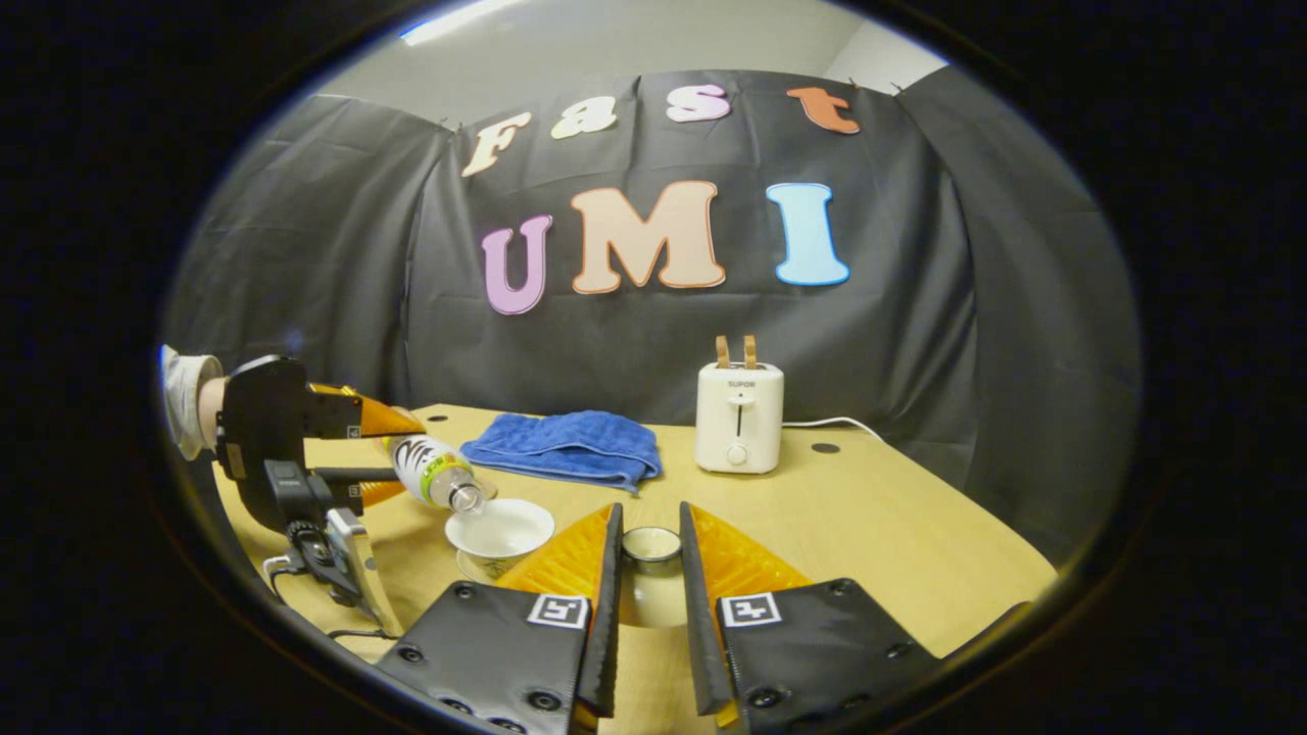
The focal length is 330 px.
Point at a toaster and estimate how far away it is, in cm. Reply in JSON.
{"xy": [739, 417], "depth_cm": 44.0}
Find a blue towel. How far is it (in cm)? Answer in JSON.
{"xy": [562, 449], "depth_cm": 47.4}
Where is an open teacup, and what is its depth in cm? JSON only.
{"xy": [500, 531], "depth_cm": 20.6}
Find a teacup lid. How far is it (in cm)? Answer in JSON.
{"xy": [650, 544], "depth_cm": 11.8}
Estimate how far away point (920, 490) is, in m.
0.324
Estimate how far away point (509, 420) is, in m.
0.596
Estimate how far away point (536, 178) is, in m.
0.784
